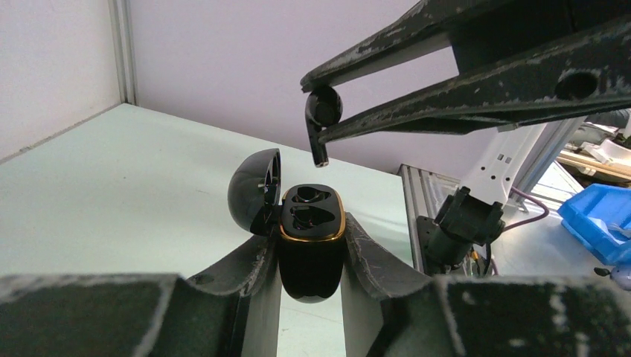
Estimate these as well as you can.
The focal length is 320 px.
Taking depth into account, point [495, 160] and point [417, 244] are 21.0 cm apart.
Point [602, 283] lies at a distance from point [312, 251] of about 7.4 cm.
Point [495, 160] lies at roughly 44.0 cm from the camera.
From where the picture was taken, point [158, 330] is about 3.8 cm away.
